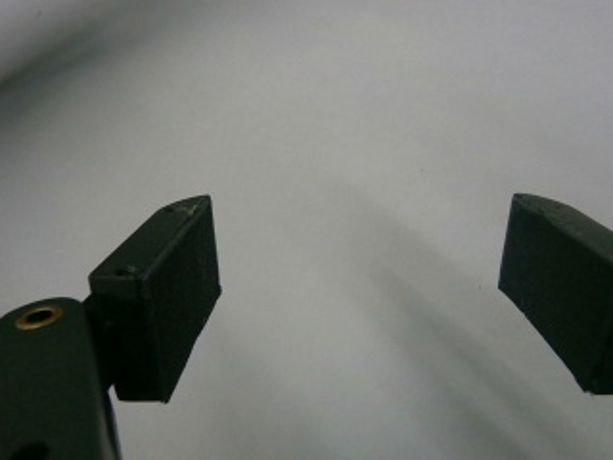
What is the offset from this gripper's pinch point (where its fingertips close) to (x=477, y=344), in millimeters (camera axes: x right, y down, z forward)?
(44, 33, 29)

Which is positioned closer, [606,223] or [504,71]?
[606,223]

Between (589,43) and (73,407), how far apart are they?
237 millimetres

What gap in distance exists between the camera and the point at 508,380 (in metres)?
0.132

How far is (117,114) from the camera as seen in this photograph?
0.894ft

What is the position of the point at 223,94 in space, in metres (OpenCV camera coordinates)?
(-0.049, -0.080, 0.249)

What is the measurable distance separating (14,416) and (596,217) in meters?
0.175

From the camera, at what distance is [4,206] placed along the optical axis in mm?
264

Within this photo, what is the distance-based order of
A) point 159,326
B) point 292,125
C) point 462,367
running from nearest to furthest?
point 159,326
point 462,367
point 292,125

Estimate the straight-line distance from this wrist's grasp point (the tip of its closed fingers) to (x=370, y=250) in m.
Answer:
0.061

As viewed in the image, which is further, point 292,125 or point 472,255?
point 292,125

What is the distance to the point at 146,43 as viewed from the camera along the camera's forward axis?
0.304m

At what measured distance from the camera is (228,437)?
15.2cm

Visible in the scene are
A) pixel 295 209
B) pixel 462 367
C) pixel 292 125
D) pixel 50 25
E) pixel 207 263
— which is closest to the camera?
pixel 207 263

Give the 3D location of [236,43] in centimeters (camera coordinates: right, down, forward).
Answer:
(-4.5, -12.0, 27.0)

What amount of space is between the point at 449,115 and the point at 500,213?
57 millimetres

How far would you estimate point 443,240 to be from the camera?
163 mm

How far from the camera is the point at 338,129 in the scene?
0.682ft

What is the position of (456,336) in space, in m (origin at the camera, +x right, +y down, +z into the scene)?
(0.053, 0.038, 0.144)

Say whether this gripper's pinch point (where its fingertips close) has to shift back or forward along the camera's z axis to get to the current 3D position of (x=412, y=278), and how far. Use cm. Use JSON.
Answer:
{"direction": "forward", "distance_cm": 4.8}

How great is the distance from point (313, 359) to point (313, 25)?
200 millimetres

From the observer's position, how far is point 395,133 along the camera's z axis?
0.643 feet

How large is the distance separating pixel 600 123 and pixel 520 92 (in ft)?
0.120

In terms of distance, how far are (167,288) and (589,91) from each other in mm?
193

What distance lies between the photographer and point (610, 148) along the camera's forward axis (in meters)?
0.159

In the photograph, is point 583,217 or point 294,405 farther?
point 294,405

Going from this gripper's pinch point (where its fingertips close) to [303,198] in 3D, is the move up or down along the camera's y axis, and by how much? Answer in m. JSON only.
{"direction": "up", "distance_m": 0.021}
